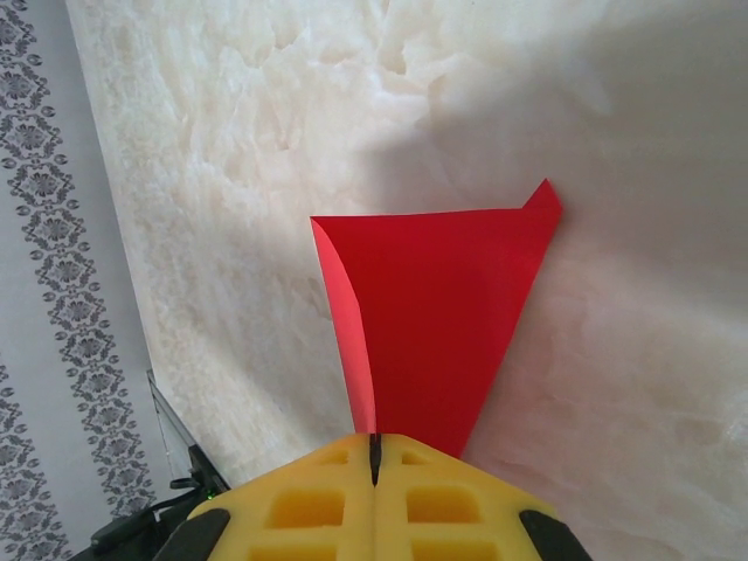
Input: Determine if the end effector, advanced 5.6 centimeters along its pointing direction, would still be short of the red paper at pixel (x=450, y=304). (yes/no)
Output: no
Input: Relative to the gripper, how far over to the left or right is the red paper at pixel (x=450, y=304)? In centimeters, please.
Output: right 1.9
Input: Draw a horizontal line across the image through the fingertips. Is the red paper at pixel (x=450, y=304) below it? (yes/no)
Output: no
